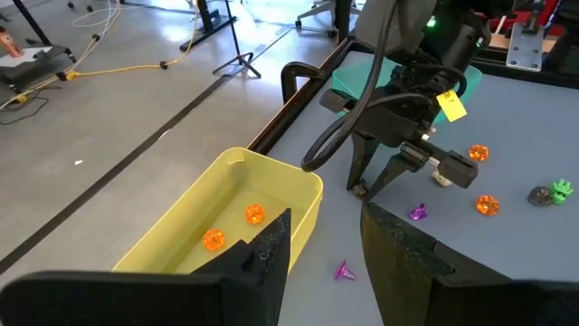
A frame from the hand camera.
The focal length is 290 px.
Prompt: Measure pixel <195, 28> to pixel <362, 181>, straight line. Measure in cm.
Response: ~310.0cm

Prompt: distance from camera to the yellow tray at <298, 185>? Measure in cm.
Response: ~32.6cm

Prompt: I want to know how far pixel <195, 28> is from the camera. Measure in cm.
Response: ~292.5cm

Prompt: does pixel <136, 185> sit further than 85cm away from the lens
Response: Yes

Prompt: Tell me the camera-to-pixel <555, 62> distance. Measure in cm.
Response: ~47.4cm

